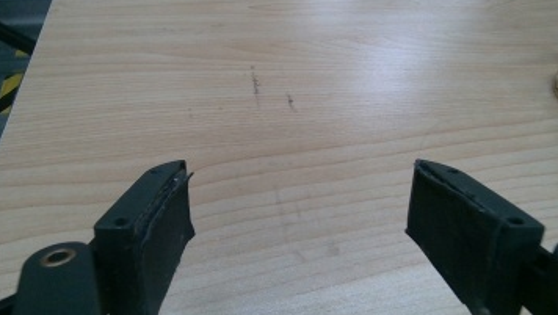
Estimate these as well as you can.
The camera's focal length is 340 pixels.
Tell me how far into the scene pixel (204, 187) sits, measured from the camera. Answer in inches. around 7.0 in
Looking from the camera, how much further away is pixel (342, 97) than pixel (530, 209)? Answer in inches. around 1.7 in
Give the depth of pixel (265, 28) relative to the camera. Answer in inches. around 10.7 in
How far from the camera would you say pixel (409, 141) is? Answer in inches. around 8.2 in
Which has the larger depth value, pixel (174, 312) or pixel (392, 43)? pixel (392, 43)
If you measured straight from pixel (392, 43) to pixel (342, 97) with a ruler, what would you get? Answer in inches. around 3.3 in
